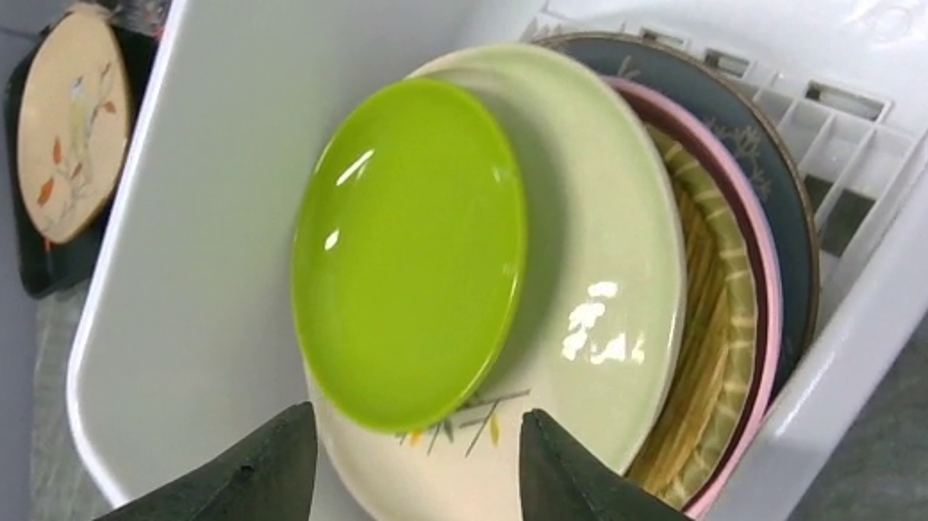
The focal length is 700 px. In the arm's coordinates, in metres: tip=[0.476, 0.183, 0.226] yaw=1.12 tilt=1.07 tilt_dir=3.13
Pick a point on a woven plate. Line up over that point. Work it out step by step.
Woven plate: at (700, 416)
Going straight down, the gripper lands at: (628, 404)
Gap right in the image: about 0.020 m
Gap up in the image: about -0.005 m
Image right, in the arm's axes = (cos(yaw), sin(yaw)) = (cos(1.12), sin(1.12)) = (0.436, 0.900)
Image up, in the arm's axes = (-sin(yaw), cos(yaw)) = (-0.900, 0.436)
Move = gap right * image right + gap up * image up = 0.020 * (0.436, 0.900) + (-0.005) * (-0.900, 0.436) = (0.013, 0.016) m
New position = tip + move = (0.476, 0.183) + (0.013, 0.016) = (0.489, 0.199) m
Distance to move = sqrt(0.013^2 + 0.016^2) = 0.021 m
Lined up before moving (within 0.02 m)? 0.021 >= 0.02, so no
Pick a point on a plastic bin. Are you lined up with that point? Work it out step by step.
Plastic bin: at (855, 20)
Going straight down, the gripper lands at: (628, 404)
Gap right in the image: about 0.061 m
Gap up in the image: about 0.143 m
Image right, in the arm's axes = (cos(yaw), sin(yaw)) = (cos(1.12), sin(1.12)) = (0.436, 0.900)
Image up, in the arm's axes = (-sin(yaw), cos(yaw)) = (-0.900, 0.436)
Move = gap right * image right + gap up * image up = 0.061 * (0.436, 0.900) + 0.143 * (-0.900, 0.436) = (-0.102, 0.117) m
New position = tip + move = (0.476, 0.183) + (-0.102, 0.117) = (0.374, 0.300) m
Distance to move = sqrt((-0.102)^2 + 0.117^2) = 0.155 m
Lined up (within 0.02 m)? 0.155 >= 0.02, so no
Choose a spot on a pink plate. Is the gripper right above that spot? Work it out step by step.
Pink plate: at (652, 107)
Going straight down, the gripper lands at: (628, 404)
Gap right in the image: about 0.004 m
Gap up in the image: about 0.105 m
Image right, in the arm's axes = (cos(yaw), sin(yaw)) = (cos(1.12), sin(1.12)) = (0.436, 0.900)
Image up, in the arm's axes = (-sin(yaw), cos(yaw)) = (-0.900, 0.436)
Move = gap right * image right + gap up * image up = 0.004 * (0.436, 0.900) + 0.105 * (-0.900, 0.436) = (-0.093, 0.049) m
New position = tip + move = (0.476, 0.183) + (-0.093, 0.049) = (0.383, 0.232) m
Distance to move = sqrt((-0.093)^2 + 0.049^2) = 0.105 m
Lined up (within 0.02 m)? 0.105 >= 0.02, so no
